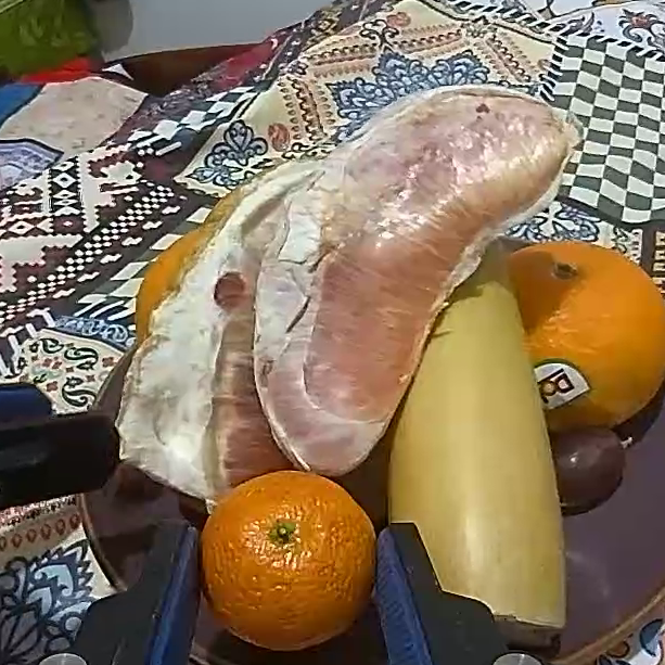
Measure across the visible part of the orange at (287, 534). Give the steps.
Real size ≈ 3.3 cm
Opposite edges: (287, 471), (287, 650)
Size in pixels = 650 - 471 = 179 px
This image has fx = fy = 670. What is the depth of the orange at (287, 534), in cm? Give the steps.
Distance from the camera = focal length * real size / size in pixels = 670 * 3.3 / 179 = 12.4 cm
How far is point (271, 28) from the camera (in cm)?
141.0
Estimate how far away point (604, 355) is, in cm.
15.9
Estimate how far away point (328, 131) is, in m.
0.379
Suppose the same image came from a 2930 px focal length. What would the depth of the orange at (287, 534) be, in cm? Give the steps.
Distance from the camera = focal length * real size / size in pixels = 2930 * 3.3 / 179 = 54.0 cm
